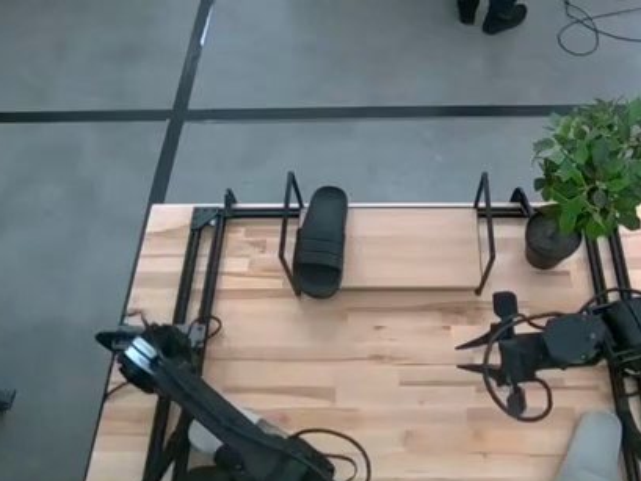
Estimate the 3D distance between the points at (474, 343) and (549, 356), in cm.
11.5
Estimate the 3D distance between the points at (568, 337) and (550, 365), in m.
0.10
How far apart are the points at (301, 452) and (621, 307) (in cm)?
46.7
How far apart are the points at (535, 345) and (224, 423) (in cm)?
42.9
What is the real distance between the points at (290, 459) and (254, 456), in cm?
4.3
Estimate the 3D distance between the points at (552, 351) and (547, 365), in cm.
2.1
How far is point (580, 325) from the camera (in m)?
0.64
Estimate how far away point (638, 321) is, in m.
0.68
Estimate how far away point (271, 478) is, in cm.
58.5
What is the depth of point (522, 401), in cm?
73.0
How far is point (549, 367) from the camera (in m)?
0.71
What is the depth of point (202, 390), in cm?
61.2
